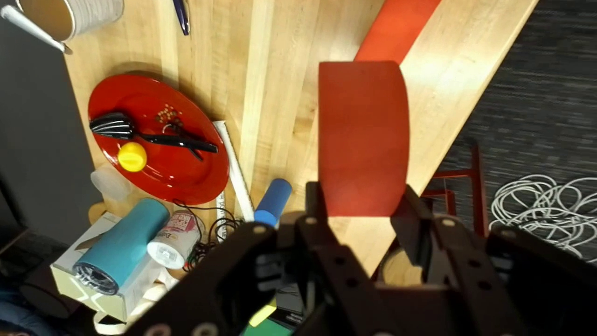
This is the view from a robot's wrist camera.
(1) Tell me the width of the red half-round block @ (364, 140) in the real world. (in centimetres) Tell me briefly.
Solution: Measured across, the red half-round block @ (364, 140) comes to 3.9 cm.
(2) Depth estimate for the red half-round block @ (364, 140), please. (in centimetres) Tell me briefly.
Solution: The red half-round block @ (364, 140) is at a depth of 14.9 cm.
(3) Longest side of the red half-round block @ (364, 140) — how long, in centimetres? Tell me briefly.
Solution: In real life, the red half-round block @ (364, 140) is about 7.4 cm long.
